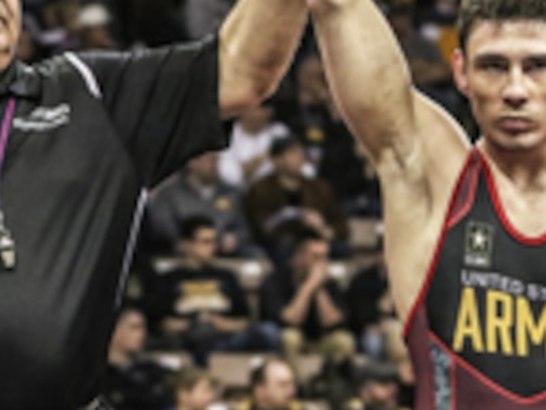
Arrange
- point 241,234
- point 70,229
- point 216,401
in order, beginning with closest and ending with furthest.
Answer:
point 70,229 < point 216,401 < point 241,234

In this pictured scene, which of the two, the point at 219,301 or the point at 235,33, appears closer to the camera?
the point at 235,33

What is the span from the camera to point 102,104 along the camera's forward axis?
550 cm

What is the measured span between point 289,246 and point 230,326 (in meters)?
0.86

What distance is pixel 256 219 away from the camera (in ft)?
48.0

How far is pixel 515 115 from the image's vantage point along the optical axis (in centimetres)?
563

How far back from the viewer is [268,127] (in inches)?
609

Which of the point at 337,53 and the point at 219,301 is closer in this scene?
the point at 337,53

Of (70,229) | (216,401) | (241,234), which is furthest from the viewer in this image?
(241,234)

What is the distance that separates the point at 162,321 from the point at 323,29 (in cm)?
811

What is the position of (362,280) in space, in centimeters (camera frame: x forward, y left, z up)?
(1392, -53, -45)

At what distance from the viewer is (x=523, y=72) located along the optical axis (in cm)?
562

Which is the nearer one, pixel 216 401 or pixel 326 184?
pixel 216 401

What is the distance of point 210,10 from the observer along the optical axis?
1630cm

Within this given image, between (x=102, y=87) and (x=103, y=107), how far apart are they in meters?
0.06

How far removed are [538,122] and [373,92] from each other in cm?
40

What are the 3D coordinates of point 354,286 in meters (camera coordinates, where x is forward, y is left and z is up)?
(13.89, -0.48, -0.48)

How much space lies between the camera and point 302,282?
45.5 ft

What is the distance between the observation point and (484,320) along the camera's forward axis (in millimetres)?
5549

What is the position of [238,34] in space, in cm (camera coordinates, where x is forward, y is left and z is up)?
(561, 8, 40)

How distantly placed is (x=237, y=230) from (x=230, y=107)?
29.9ft

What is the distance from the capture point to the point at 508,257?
560cm

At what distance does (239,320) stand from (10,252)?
339 inches
